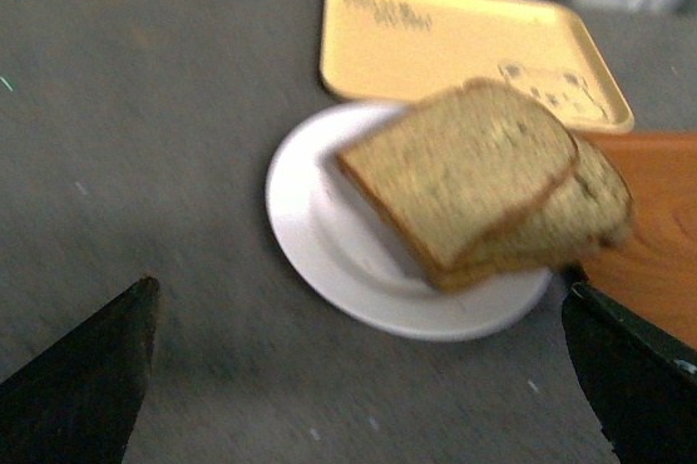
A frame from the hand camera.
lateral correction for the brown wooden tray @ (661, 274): right
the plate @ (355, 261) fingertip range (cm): 23.9
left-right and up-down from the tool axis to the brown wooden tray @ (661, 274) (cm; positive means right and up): (24.2, -16.2)
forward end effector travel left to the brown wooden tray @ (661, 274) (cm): 20.2
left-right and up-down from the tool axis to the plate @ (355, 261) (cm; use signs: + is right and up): (1.9, -14.2)
